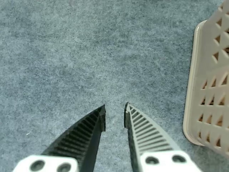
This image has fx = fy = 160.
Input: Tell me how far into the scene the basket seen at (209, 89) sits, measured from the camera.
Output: 14.2 cm
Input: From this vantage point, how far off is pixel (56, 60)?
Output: 20.0 cm
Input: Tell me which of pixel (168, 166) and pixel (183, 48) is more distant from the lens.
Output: pixel (183, 48)
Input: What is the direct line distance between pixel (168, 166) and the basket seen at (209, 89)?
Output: 10.1 cm
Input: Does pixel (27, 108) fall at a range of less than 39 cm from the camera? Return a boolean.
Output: true
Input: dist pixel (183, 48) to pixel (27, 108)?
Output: 20.0 cm
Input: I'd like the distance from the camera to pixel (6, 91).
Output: 20.0 cm
